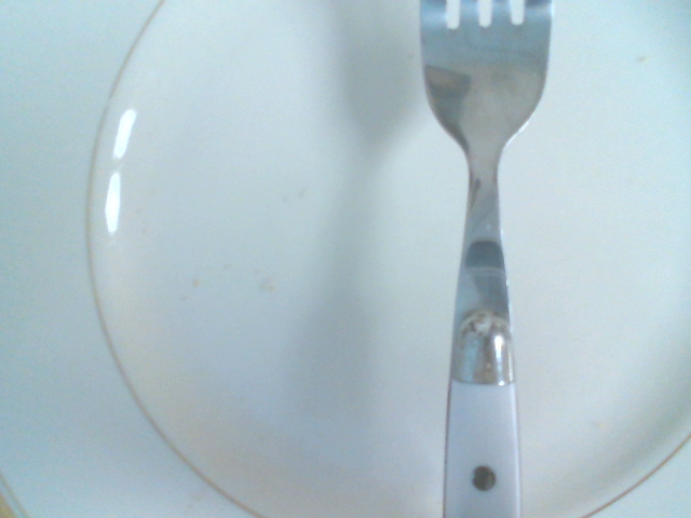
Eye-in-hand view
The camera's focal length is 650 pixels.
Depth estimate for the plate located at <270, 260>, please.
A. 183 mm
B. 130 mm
A
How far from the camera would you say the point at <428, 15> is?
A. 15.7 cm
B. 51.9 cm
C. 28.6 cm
A
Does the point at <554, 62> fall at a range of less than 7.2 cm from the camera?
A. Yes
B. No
B
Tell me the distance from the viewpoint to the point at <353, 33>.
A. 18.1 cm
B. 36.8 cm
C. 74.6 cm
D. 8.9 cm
A
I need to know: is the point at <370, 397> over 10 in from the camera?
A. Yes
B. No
B
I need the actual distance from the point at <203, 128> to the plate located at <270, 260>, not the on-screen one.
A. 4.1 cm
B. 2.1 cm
A
